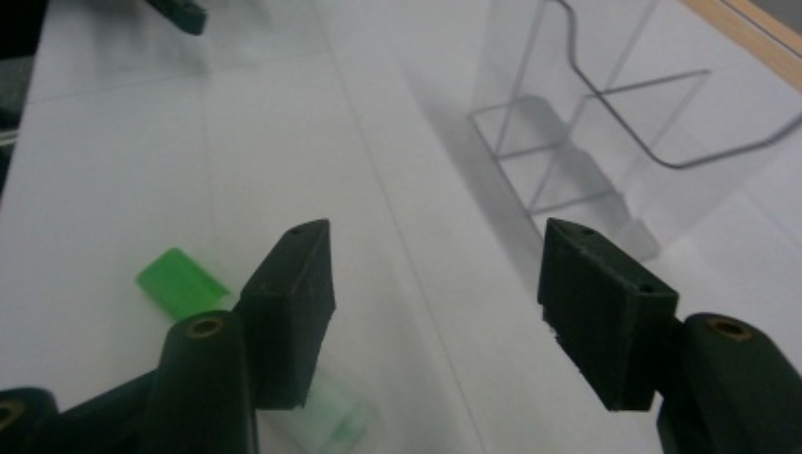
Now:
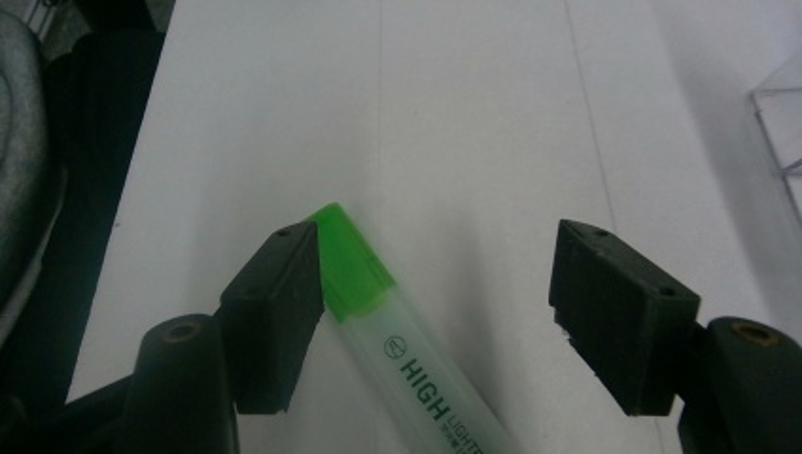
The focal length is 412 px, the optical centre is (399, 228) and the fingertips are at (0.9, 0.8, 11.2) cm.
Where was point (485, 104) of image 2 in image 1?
[291, 157]
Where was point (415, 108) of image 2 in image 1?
[237, 170]
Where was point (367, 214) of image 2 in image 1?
[206, 252]
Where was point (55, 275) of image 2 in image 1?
out of view
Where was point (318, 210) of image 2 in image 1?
[159, 256]
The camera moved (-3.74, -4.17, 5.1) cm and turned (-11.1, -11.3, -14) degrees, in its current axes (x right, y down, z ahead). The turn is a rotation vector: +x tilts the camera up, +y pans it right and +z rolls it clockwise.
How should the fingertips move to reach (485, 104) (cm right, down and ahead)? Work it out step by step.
Match in image 1: (291, 157)
Lens distortion: small
Corrected for the turn = (291, 157) rotated by (11.1, 11.3, 14) degrees = (401, 59)
Disparity in x = 401 - 485 = -84 px
Pixels from centre = 401 - 399 = 2 px
Depth = (focal length × move right - pixels from centre × move ahead) / disparity = (412 × (-3.74) - 2 × 5.1) / (-84) = (-1540.88 - 10.2) / (-84) = -1551.08 / (-84) = 18.5 cm
Right of the camera = (x - centre x) × depth / focal length = (485 - 399) × 18.5 / 412 = 3.9 cm
Down from the camera = (y - centre y) × depth / focal length = (104 - 228) × 18.5 / 412 = -5.6 cm
Offset = (right, down, depth) - fingertips = (3.9, -5.6, 18.5) - (0.9, 0.8, 11.2) = (3.0, -6.4, 7.3) cm
Between the fingers? no
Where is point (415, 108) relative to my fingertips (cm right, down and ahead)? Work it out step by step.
Match in image 1: (237, 170)
Lens distortion: small
Corrected for the turn = (237, 170) rotated by (11.1, 11.3, 14) degrees = (347, 63)
Disparity in x = 347 - 415 = -68 px
Pixels from centre = 347 - 399 = -52 px
Depth = (focal length × move right - pixels from centre × move ahead) / disparity = (412 × (-3.74) - (-52) × 5.1) / (-68) = (-1540.88 - (-265.2)) / (-68) = -1275.68 / (-68) = 18.8 cm
Right of the camera = (x - centre x) × depth / focal length = (415 - 399) × 18.8 / 412 = 0.7 cm
Down from the camera = (y - centre y) × depth / focal length = (108 - 228) × 18.8 / 412 = -5.5 cm
Offset = (right, down, depth) - fingertips = (0.7, -5.5, 18.8) - (0.9, 0.8, 11.2) = (-0.2, -6.3, 7.6) cm
Between the fingers? no
